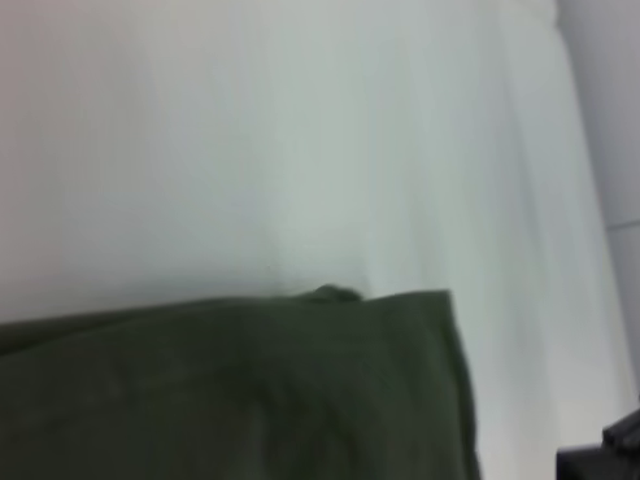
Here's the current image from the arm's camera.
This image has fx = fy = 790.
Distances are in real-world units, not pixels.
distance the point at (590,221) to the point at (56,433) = 60.7 centimeters.
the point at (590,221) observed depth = 70.4 centimeters.
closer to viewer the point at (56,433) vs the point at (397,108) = The point at (56,433).
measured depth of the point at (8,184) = 21.6 centimeters.
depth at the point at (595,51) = 76.8 centimeters.
